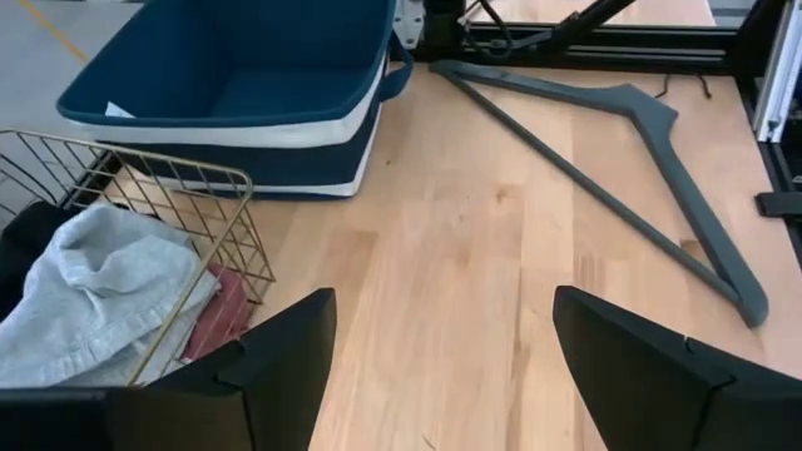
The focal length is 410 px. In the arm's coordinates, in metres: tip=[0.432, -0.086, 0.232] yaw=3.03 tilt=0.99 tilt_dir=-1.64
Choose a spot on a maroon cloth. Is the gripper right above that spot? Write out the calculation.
Maroon cloth: at (221, 326)
Where the gripper would land: (436, 447)
Error right in the image ≈ -0.176 m
Error up in the image ≈ 0.087 m
Image right, in the arm's axes = (cos(yaw), sin(yaw)) = (cos(3.03), sin(3.03)) = (-0.994, 0.111)
Image up, in the arm's axes = (-sin(yaw), cos(yaw)) = (-0.111, -0.994)
Move = error right × image right + error up × image up = -0.176 × (-0.994, 0.111) + 0.087 × (-0.111, -0.994) = (0.165, -0.106) m
Goal = tip + move = (0.432, -0.086) + (0.165, -0.106) = (0.597, -0.192) m
Distance to move = √(0.165² + (-0.106)²) = 0.196 m
Lined up (within 0.02 m)? 0.196 ≥ 0.02, so no
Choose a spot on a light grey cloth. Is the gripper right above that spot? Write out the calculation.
Light grey cloth: at (109, 276)
Where the gripper would land: (436, 447)
Error right in the image ≈ -0.233 m
Error up in the image ≈ 0.097 m
Image right, in the arm's axes = (cos(yaw), sin(yaw)) = (cos(3.03), sin(3.03)) = (-0.994, 0.111)
Image up, in the arm's axes = (-sin(yaw), cos(yaw)) = (-0.111, -0.994)
Move = error right × image right + error up × image up = -0.233 × (-0.994, 0.111) + 0.097 × (-0.111, -0.994) = (0.221, -0.122) m
Goal = tip + move = (0.432, -0.086) + (0.221, -0.122) = (0.653, -0.208) m
Distance to move = √(0.221² + (-0.122)²) = 0.252 m
Lined up (within 0.02 m)? 0.252 ≥ 0.02, so no
